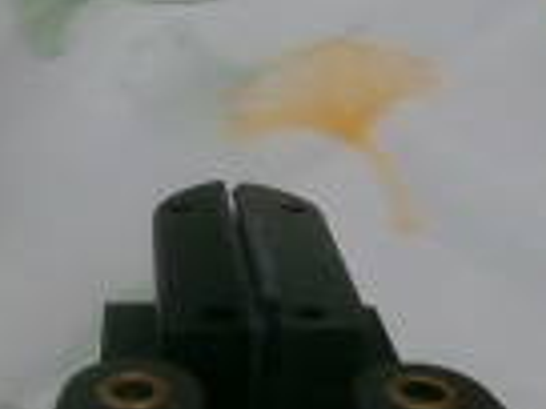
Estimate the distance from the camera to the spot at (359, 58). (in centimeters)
23.0 centimetres

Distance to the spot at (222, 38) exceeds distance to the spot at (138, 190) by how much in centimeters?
3.3 centimetres

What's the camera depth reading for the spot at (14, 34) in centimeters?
23.2 centimetres

